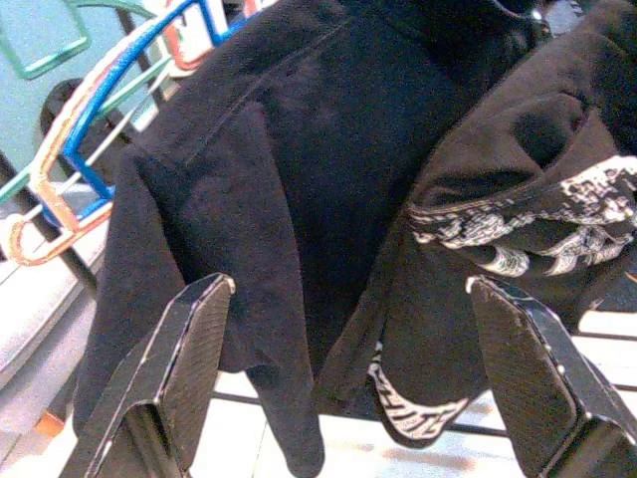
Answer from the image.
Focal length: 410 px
Input: How far from the camera would you say pixel 300,74 is in centimeters?
Output: around 17.7 centimeters
Input: Of pixel 143,208 and pixel 531,25, which has the smaller depth?
Output: pixel 143,208
Input: Which has more distance from the camera: pixel 493,369 or pixel 572,358?
Output: pixel 493,369
Input: Estimate depth: pixel 222,293. In centimeters, please.
Output: around 10.2 centimeters
Input: What is the distance between the camera and pixel 194,157 in centimeters?
Output: around 16.6 centimeters
